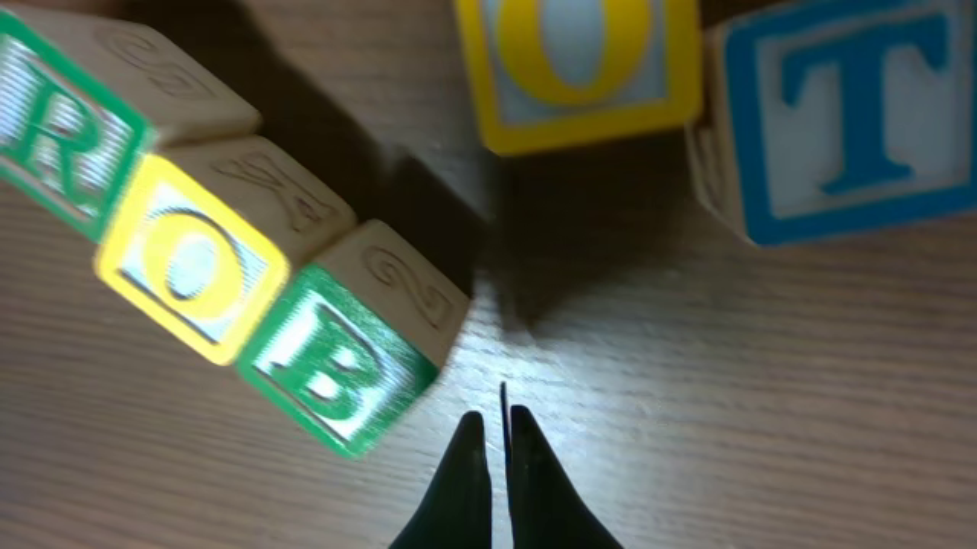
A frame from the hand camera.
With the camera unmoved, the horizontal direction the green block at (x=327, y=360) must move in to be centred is right.
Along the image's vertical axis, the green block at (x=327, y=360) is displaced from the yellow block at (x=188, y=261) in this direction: down.
